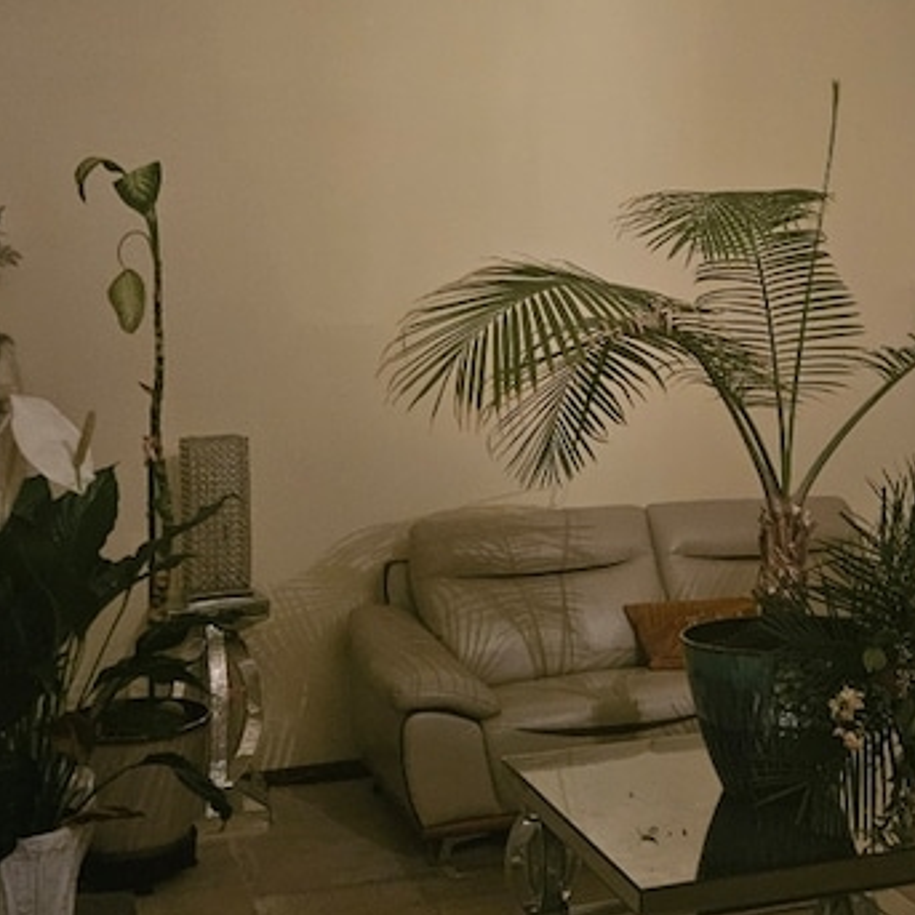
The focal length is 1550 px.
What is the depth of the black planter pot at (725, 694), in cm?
313.9
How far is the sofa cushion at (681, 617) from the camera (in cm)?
455.5
